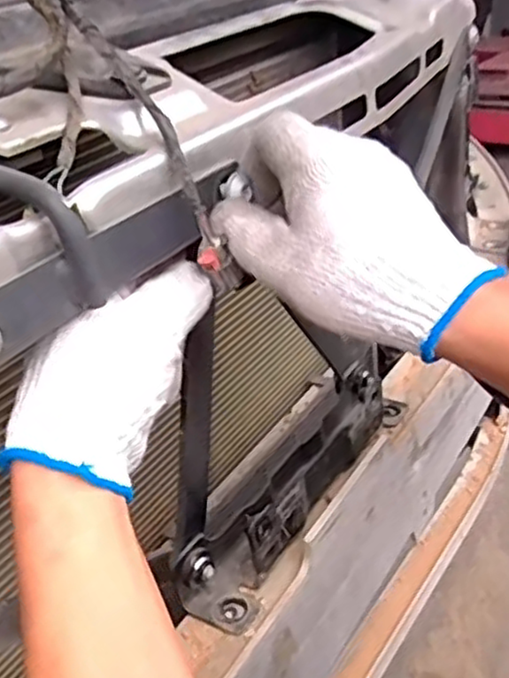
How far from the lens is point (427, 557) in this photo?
63.7cm

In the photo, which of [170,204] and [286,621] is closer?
[170,204]

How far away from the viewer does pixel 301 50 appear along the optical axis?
60.3cm

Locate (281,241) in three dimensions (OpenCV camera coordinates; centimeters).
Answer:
(1.2, -4.2, 31.2)

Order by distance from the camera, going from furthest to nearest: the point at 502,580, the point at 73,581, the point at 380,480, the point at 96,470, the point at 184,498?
1. the point at 502,580
2. the point at 380,480
3. the point at 184,498
4. the point at 96,470
5. the point at 73,581

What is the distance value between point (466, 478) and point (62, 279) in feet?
1.79

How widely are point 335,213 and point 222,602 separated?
0.696 feet

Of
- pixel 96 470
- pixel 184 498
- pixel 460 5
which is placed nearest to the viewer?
pixel 96 470

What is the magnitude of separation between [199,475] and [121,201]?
14.8cm

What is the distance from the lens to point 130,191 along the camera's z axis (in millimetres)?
306

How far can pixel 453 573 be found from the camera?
1.11 metres

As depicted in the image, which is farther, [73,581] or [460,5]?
[460,5]

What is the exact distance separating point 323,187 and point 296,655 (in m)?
0.26

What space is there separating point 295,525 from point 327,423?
99mm

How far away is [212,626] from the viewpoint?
0.36m

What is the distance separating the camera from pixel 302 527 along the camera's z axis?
0.40 metres

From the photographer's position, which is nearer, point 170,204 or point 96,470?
point 96,470

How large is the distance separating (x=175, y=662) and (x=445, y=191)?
0.54m

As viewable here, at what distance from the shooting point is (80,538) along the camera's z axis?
26.4 centimetres

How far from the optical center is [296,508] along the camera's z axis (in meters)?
0.39

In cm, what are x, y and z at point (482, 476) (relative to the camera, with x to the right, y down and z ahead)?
(23.7, 14.4, 70.9)

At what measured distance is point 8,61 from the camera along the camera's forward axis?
360 millimetres

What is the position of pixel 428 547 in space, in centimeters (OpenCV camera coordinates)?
(16.6, 19.9, 64.5)
